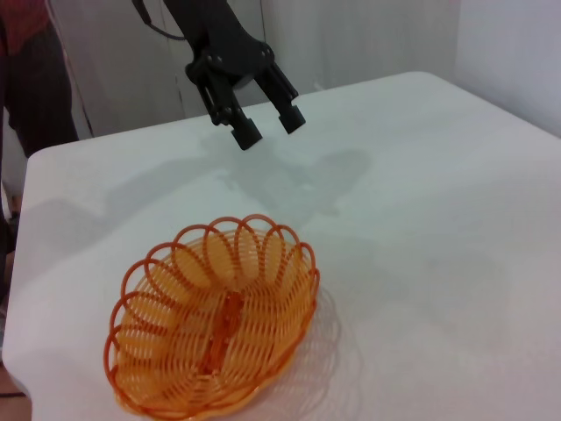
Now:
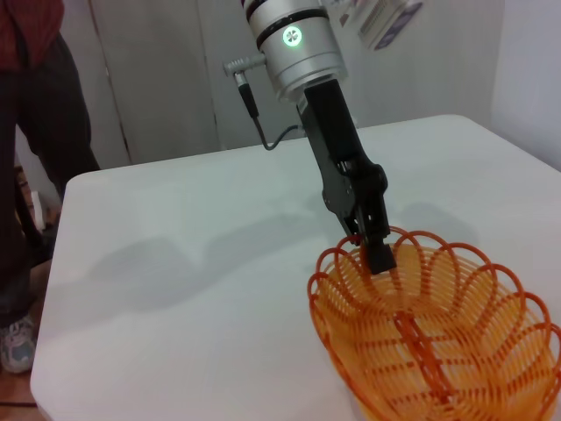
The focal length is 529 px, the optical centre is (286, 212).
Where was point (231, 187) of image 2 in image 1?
[199, 152]
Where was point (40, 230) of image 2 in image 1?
[7, 219]
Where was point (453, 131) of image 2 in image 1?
[418, 86]
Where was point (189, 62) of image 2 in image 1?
[150, 37]
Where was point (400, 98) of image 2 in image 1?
[365, 61]
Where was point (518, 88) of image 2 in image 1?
[480, 39]
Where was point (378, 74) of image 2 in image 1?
[342, 39]
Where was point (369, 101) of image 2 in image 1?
[335, 67]
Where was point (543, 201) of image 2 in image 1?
[509, 147]
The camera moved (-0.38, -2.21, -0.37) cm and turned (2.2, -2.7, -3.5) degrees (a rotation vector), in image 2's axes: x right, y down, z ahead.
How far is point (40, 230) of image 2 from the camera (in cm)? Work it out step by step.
Match in image 1: (7, 219)
Lens distortion: small
With the camera's turn undone = (7, 219) rotated by (-2.2, 2.7, 3.5) degrees = (37, 223)
Disparity in y = 223 − 230 = -7 px, too small to triangulate
Depth by eye ≈ 196.6 cm
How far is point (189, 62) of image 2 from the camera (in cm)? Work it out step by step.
Match in image 1: (150, 37)
Lens distortion: small
With the camera's turn undone = (150, 37) rotated by (-2.2, 2.7, 3.5) degrees = (188, 54)
Disparity in y = 54 − 62 = -8 px, too small to triangulate
Depth by eye ≈ 178.3 cm
